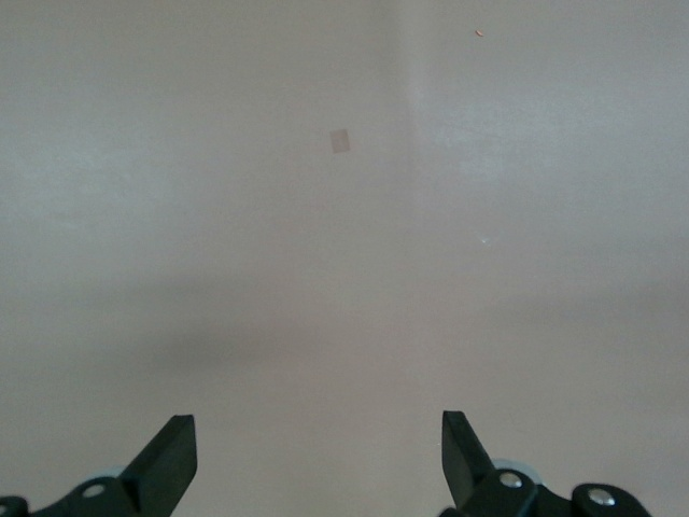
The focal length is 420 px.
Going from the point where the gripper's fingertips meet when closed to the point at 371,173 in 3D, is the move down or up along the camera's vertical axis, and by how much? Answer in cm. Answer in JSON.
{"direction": "up", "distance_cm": 18.5}

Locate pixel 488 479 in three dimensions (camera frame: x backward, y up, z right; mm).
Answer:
(-110, -58, 37)

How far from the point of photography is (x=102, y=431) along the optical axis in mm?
624

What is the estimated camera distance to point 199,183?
574mm

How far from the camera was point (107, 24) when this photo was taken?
0.542m

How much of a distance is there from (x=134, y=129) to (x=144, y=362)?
0.330 metres

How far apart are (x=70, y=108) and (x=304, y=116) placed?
1.032ft

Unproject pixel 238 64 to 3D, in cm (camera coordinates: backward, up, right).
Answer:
(-55.2, 26.5, -14.6)

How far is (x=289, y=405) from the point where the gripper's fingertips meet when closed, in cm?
48.9

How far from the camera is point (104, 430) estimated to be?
2.047ft

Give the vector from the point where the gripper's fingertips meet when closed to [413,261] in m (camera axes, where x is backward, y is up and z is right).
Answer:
(-0.430, 0.065, 0.104)

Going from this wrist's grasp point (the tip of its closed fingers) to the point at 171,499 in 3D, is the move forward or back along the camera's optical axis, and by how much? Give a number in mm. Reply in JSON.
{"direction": "back", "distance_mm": 37}

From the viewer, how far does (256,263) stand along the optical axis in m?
0.591

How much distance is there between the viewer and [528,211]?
586 mm

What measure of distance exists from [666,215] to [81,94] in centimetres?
82.9

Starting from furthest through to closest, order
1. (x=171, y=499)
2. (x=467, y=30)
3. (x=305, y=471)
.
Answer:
1. (x=305, y=471)
2. (x=467, y=30)
3. (x=171, y=499)

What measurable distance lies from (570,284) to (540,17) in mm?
367

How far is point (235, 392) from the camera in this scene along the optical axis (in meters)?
0.619

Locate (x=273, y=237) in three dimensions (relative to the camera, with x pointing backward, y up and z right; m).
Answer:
(-0.586, 0.036, -0.104)

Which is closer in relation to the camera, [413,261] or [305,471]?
[413,261]

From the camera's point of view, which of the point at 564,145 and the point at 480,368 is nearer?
the point at 564,145

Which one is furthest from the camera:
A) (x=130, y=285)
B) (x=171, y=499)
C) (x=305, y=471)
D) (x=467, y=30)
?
(x=305, y=471)

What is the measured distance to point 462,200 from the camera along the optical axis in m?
0.583

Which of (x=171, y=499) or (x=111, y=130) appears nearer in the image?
(x=171, y=499)

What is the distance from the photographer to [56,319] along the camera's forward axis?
598 mm

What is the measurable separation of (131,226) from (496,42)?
0.558m

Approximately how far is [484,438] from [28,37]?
849 mm
